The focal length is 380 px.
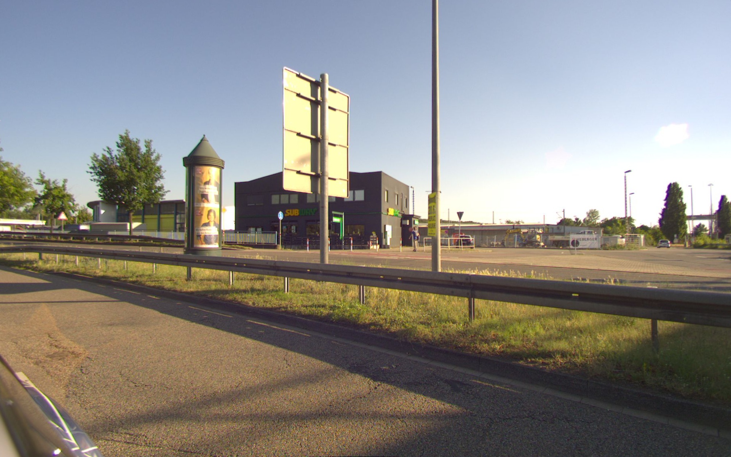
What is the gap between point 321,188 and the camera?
10170 millimetres

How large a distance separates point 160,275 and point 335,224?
91.5 feet

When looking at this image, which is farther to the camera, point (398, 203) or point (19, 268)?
point (398, 203)

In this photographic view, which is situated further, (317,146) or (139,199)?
(139,199)

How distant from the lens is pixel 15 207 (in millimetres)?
25645

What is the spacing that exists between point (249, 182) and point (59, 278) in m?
31.2

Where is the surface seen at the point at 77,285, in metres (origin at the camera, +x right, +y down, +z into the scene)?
(-8.14, 1.62, 10.97)

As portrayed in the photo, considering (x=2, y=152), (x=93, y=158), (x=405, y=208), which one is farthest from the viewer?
(x=405, y=208)

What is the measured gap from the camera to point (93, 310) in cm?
732

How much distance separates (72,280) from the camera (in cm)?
1196

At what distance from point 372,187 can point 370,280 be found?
3165 centimetres

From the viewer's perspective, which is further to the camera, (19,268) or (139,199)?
(139,199)

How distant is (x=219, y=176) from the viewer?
1681 cm

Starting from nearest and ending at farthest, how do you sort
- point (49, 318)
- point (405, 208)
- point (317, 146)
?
point (49, 318), point (317, 146), point (405, 208)

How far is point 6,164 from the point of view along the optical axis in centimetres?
2762

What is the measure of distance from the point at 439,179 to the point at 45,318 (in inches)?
309

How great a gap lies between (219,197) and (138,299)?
8.83 meters

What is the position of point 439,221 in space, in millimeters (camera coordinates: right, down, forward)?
(1699, -122, 8105)

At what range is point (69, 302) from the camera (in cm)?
823

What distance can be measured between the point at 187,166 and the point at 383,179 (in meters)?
23.1

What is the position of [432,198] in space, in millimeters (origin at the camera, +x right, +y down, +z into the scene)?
(1569, -594, 8196)

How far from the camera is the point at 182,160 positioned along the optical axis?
16302 millimetres

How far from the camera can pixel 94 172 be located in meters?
34.1
